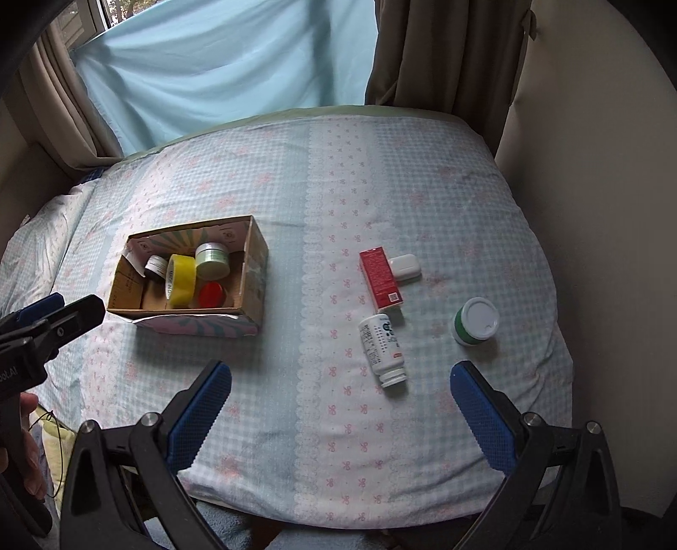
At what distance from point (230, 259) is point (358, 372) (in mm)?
321

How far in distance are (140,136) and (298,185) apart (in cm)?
109.2

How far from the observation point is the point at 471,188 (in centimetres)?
52.3

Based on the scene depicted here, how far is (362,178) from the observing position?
544 mm

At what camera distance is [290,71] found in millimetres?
713

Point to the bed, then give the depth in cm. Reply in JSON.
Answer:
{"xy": [296, 203], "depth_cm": 52.6}

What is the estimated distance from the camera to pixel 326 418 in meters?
0.360

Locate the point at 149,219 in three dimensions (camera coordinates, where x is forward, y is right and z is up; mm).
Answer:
(554, -519, 194)

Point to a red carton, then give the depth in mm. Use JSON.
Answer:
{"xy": [380, 279], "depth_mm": 411}

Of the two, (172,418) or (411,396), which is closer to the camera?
(172,418)

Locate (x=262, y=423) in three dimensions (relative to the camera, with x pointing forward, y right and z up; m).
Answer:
(0.359, -0.121, -0.210)

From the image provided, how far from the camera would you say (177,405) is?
0.074m

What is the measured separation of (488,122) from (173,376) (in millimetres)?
1136

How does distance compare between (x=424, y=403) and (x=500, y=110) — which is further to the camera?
(x=500, y=110)

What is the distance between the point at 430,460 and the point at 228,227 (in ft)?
1.673

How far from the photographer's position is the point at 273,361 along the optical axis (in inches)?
15.95

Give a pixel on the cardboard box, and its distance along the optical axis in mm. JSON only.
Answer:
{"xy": [252, 282], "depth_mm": 391}

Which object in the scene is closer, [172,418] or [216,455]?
[172,418]

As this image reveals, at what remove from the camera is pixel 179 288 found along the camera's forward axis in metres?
0.390

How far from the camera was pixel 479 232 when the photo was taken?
1.548ft
